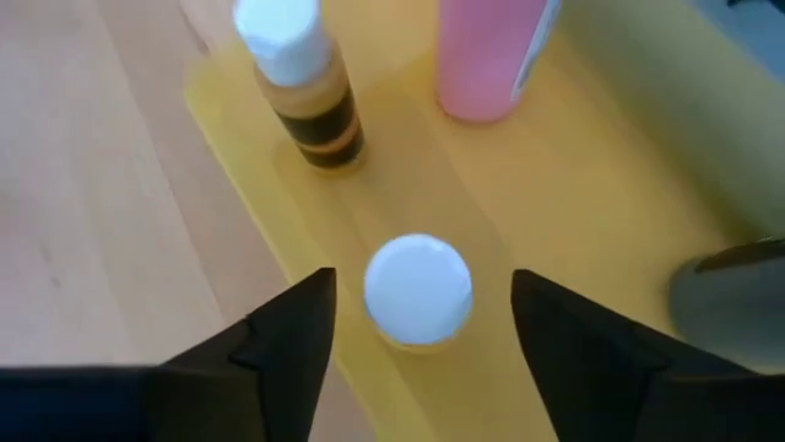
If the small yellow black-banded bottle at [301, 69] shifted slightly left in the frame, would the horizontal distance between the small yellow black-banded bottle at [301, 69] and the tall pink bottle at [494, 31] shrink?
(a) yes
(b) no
(b)
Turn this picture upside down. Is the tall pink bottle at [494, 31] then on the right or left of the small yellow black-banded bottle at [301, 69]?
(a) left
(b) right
(a)
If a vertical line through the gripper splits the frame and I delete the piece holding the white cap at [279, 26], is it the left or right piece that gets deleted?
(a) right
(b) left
(b)
